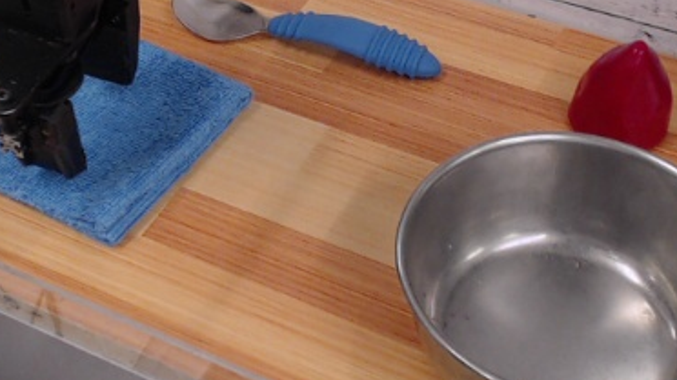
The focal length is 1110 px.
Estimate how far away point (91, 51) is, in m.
0.48
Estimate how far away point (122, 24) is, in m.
0.46
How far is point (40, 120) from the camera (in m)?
0.41
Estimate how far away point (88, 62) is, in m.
0.49
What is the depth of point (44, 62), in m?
0.41
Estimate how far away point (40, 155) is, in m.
0.45
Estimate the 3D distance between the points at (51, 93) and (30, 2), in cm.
3.8
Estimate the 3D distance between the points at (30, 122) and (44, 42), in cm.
3.1
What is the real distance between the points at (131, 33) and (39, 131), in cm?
7.0
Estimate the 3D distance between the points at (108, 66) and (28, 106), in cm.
8.1
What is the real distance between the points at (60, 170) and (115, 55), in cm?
6.2
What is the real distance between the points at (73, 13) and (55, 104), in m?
0.04
